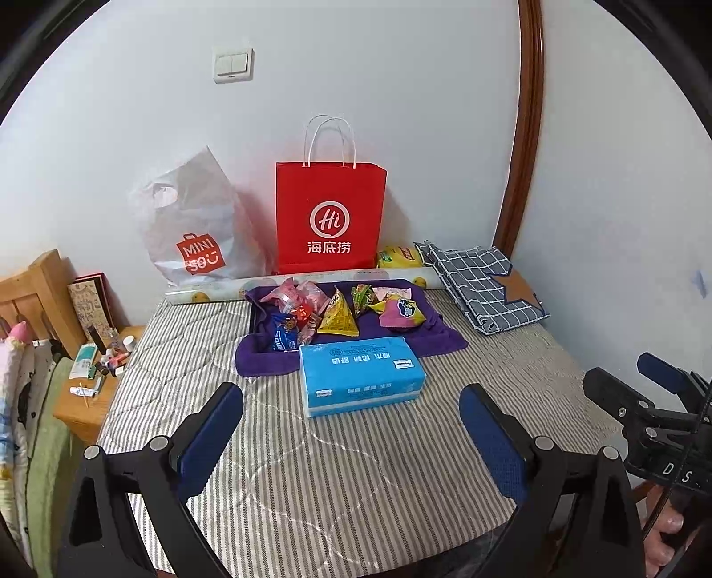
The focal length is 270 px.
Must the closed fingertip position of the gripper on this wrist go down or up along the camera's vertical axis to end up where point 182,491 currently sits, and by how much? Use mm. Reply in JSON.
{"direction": "down", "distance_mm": 17}

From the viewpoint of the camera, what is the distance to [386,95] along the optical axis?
19.69 inches

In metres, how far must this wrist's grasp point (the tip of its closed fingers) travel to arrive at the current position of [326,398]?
0.205

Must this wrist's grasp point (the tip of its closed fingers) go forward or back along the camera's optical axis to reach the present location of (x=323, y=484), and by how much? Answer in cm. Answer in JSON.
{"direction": "forward", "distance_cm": 13.0}

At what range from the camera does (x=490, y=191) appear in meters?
0.704

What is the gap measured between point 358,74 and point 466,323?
2.037 feet

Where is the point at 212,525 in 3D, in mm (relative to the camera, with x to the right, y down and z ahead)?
(-147, 231, 195)

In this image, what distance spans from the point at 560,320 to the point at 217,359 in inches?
32.48

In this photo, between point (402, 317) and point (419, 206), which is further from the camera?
point (419, 206)

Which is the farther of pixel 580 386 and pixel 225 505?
pixel 580 386

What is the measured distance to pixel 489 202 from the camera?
2.384 ft

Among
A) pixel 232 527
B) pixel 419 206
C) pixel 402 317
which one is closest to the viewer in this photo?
pixel 232 527

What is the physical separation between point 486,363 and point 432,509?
0.287m

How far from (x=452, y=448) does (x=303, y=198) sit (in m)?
0.518

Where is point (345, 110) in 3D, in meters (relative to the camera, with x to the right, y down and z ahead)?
(-0.012, -0.457, 0.512)

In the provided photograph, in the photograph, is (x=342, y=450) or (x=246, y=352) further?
(x=246, y=352)

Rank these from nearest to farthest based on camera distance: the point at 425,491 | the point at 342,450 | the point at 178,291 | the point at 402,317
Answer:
1. the point at 425,491
2. the point at 342,450
3. the point at 402,317
4. the point at 178,291

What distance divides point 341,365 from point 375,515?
7.46 inches

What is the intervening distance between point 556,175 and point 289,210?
0.718m

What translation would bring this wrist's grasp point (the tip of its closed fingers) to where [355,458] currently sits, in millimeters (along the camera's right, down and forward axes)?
(6, 144, 163)

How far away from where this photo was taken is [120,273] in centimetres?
59.6

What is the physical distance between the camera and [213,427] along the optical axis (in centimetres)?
8.0

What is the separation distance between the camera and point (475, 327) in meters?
0.530

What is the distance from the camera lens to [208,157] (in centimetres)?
41.3

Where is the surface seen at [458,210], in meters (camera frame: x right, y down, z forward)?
(0.317, -0.289, 0.729)

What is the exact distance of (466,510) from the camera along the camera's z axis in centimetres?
23.0

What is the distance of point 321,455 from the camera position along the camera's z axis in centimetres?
29.3
